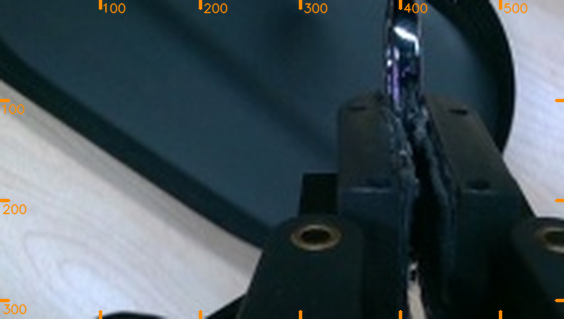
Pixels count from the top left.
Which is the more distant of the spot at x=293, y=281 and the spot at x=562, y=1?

the spot at x=562, y=1

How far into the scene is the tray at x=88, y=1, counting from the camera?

about 0.303 m

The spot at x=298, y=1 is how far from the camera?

about 0.288 m

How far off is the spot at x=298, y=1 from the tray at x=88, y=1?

about 0.103 m

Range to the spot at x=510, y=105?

about 0.240 m

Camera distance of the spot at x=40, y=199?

about 0.292 m

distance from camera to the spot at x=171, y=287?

about 0.278 m

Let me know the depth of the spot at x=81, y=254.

about 0.286 m

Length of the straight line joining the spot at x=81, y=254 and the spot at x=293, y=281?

about 0.238 m

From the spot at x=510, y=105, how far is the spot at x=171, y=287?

about 0.168 m

